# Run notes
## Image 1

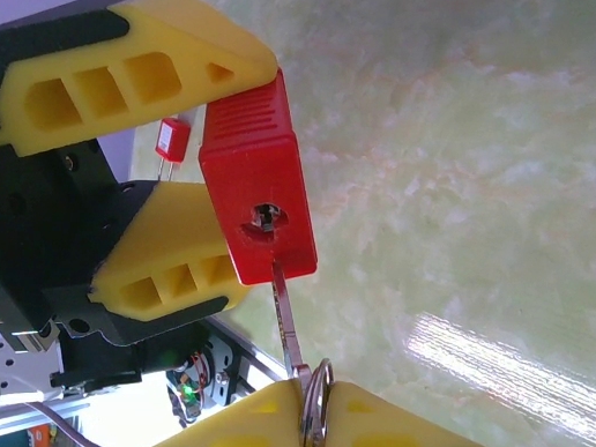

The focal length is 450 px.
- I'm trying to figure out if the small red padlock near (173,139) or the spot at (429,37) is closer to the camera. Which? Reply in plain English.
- The spot at (429,37), by the look of it.
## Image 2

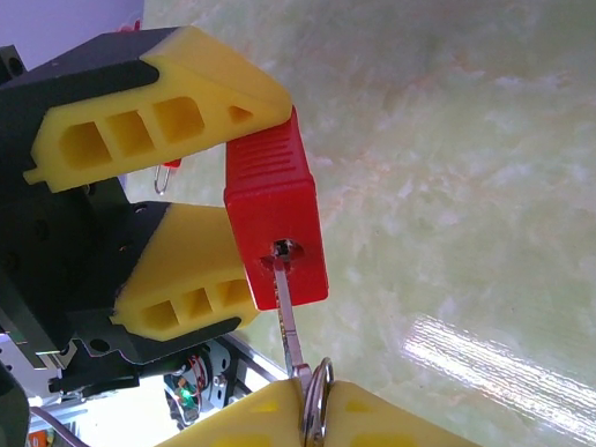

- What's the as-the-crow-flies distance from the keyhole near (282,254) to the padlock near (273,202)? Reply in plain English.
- I'd say 1.5 centimeters.
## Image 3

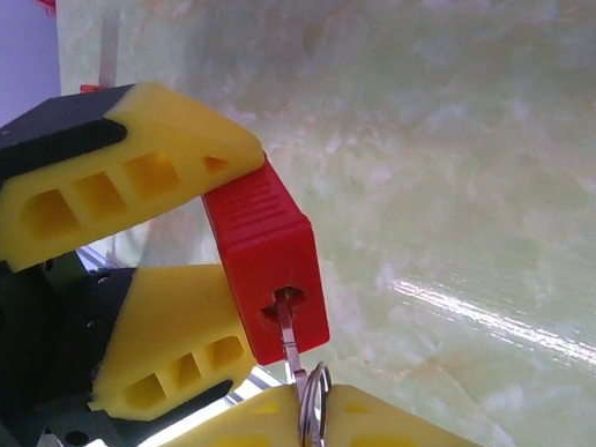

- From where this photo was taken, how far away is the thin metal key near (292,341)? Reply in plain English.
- Close to 9.6 centimeters.
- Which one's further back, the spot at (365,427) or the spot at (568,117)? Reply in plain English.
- The more distant is the spot at (568,117).
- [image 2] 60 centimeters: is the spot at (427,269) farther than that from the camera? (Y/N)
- N
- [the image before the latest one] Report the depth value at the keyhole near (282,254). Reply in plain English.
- 10.9 centimeters, roughly.
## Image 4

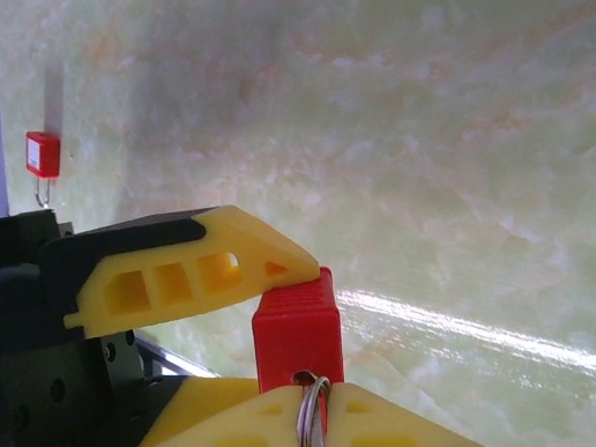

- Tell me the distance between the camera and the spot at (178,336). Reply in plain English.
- Estimated at 42.4 centimeters.
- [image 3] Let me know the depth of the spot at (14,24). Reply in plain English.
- It's about 62.0 centimeters away.
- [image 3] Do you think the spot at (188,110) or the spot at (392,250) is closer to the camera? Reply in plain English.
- Pretty sure it's the spot at (188,110).
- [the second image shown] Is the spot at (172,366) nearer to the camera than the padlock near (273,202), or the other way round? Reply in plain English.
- Should be the padlock near (273,202).
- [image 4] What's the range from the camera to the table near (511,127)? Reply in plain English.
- The table near (511,127) sits about 22.7 centimeters away.
